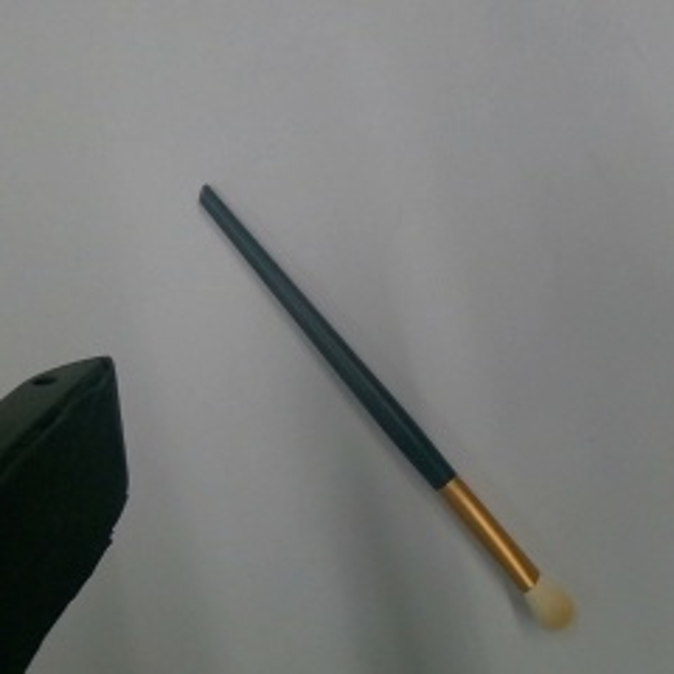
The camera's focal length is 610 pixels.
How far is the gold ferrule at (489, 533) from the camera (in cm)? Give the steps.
Real size ≈ 3.3 cm
Edge pixels: (449, 485), (532, 584)
Size in pixels = √((532 - 449)² + (584 - 485)²) = 129 px
Distance from the camera = focal length · real size / size in pixels = 610 · 3.3 / 129 = 15.6 cm
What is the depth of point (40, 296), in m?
0.179
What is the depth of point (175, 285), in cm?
17.9
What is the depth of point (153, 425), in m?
0.174
